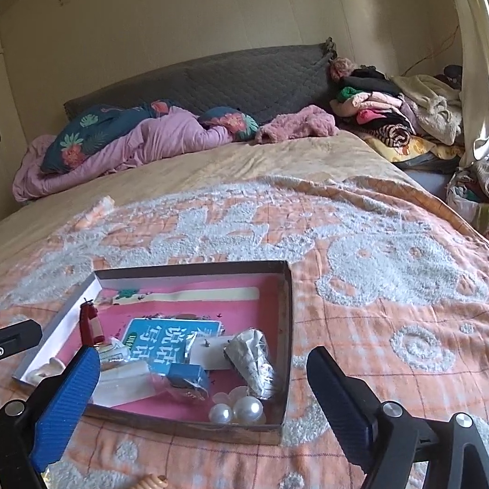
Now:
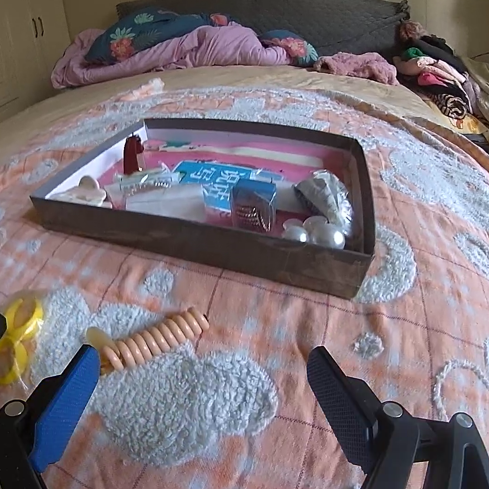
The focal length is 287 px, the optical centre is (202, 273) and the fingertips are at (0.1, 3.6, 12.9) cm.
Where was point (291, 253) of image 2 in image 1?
[217, 431]
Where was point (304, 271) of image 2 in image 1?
[232, 436]
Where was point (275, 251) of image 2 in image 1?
[205, 430]
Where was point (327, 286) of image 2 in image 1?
[255, 441]
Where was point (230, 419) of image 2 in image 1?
out of view
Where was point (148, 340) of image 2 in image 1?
out of view
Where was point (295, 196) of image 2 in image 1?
[226, 359]
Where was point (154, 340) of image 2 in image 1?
out of view
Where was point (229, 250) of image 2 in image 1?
[172, 428]
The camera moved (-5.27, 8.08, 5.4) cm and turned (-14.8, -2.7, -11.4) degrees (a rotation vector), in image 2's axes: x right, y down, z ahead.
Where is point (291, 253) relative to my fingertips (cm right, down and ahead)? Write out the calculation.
In image 1: (217, 431)
Lens distortion: too large to triangulate
Depth ≈ 17.1 cm
Right of the camera = (x - centre x) × depth / focal length = (291 - 202) × 17.1 / 287 = 5.3 cm
Down from the camera = (y - centre y) × depth / focal length = (253 - 273) × 17.1 / 287 = -1.2 cm
From the fingertips = (right, down, depth) - fingertips = (5.3, -1.2, 17.1) - (0.1, 3.6, 12.9) = (5.2, -4.8, 4.2) cm
Between the fingers? no
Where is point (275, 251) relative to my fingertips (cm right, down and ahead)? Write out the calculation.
In image 1: (205, 430)
Lens distortion: too large to triangulate
Depth ≈ 17.5 cm
Right of the camera = (x - centre x) × depth / focal length = (275 - 202) × 17.5 / 287 = 4.5 cm
Down from the camera = (y - centre y) × depth / focal length = (251 - 273) × 17.5 / 287 = -1.3 cm
From the fingertips = (right, down, depth) - fingertips = (4.5, -1.3, 17.5) - (0.1, 3.6, 12.9) = (4.4, -4.9, 4.6) cm
Between the fingers? no
